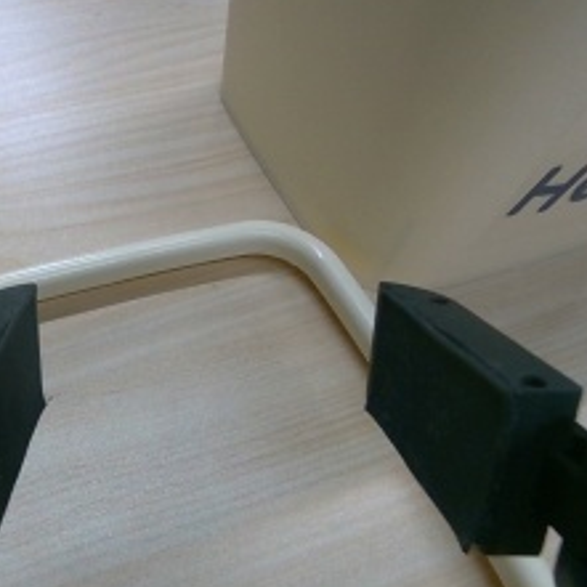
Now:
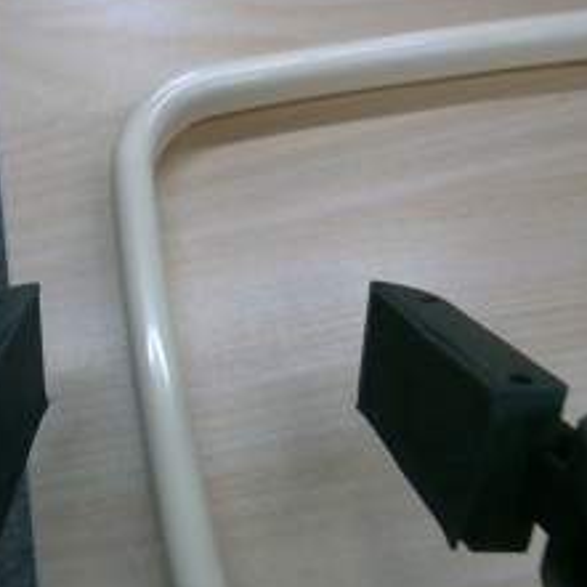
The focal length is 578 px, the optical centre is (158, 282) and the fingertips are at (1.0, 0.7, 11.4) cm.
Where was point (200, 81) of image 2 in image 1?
out of view
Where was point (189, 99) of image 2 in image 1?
out of view
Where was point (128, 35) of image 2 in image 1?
out of view
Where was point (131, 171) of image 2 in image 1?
out of view
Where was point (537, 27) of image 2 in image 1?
[184, 239]
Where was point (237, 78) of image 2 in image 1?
out of view
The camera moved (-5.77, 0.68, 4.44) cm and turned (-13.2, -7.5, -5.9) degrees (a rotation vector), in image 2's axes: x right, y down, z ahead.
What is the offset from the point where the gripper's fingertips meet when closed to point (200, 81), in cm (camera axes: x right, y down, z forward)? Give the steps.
In image 1: out of view, so can't triangulate
Estimated depth ~ 13.7 cm
Right of the camera = (x - centre x) * depth / focal length = (200 - 158) * 13.7 / 578 = 1.0 cm
Down from the camera = (y - centre y) * depth / focal length = (81 - 282) * 13.7 / 578 = -4.8 cm
Offset = (right, down, depth) - fingertips = (1.0, -4.8, 13.7) - (1.0, 0.7, 11.4) = (0.0, -5.5, 2.3) cm
Between the fingers? no
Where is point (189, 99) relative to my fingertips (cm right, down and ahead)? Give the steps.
In image 1: out of view, so can't triangulate
Estimated depth ~ 13.6 cm
Right of the camera = (x - centre x) * depth / focal length = (189 - 158) * 13.6 / 578 = 0.7 cm
Down from the camera = (y - centre y) * depth / focal length = (99 - 282) * 13.6 / 578 = -4.3 cm
Offset = (right, down, depth) - fingertips = (0.7, -4.3, 13.6) - (1.0, 0.7, 11.4) = (-0.3, -5.0, 2.2) cm
Between the fingers? no
